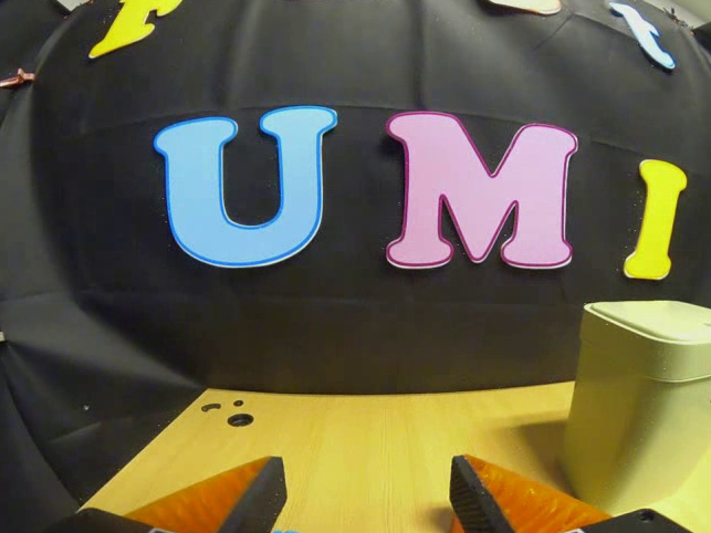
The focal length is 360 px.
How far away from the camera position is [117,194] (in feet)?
1.92

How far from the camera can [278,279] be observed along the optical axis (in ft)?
2.04

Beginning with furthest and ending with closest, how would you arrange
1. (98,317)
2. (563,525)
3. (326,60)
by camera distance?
(98,317) → (326,60) → (563,525)

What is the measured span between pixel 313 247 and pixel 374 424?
38.1 cm

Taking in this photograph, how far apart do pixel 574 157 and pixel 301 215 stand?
526mm

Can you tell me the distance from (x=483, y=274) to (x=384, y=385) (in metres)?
0.32

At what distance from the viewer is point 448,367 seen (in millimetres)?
657

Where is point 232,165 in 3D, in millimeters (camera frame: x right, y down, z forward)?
(-217, -209, 583)

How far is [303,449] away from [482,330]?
409mm

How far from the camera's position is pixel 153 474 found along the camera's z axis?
39.1 cm

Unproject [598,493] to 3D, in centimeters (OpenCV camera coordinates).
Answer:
(29.4, 29.6, 26.1)

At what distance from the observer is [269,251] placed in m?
0.60

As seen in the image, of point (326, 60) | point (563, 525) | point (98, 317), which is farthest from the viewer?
point (98, 317)

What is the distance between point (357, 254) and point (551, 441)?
507mm

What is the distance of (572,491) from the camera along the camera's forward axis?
324mm

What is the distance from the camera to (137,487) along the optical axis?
35.2cm

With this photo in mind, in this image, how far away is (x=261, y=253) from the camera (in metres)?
0.60

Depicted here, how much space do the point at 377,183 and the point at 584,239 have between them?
40.8cm

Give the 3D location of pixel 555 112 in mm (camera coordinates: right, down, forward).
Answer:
(372, -346, 537)

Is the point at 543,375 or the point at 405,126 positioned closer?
the point at 405,126

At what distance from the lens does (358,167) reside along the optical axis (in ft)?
1.92

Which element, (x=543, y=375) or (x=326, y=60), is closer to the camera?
(x=326, y=60)

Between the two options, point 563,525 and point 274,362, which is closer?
point 563,525
